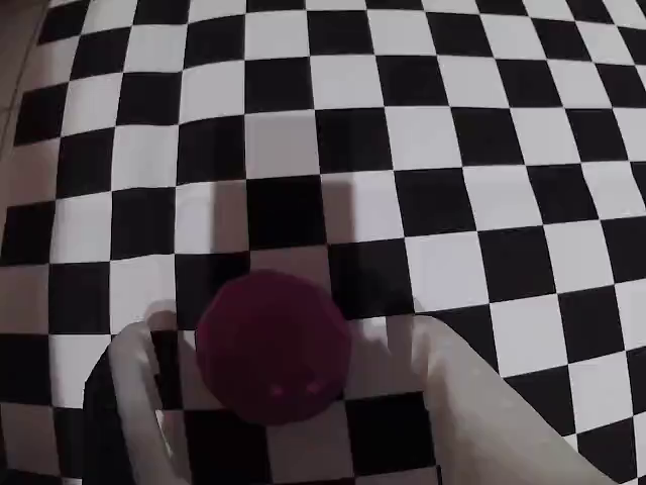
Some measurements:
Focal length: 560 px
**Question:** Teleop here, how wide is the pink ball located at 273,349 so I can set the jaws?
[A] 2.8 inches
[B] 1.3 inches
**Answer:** B

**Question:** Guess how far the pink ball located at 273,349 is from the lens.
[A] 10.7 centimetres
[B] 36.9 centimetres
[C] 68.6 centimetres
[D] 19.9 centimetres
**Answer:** A

